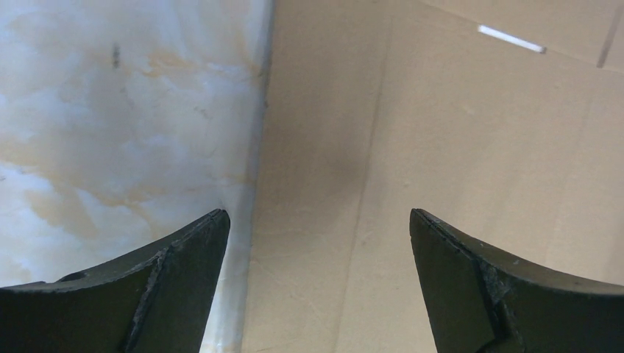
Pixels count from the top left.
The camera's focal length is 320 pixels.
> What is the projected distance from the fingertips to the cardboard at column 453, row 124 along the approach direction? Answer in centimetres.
6.4
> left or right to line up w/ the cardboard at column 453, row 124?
right
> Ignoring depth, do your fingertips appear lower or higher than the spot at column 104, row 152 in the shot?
lower
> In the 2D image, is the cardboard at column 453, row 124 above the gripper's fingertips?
yes
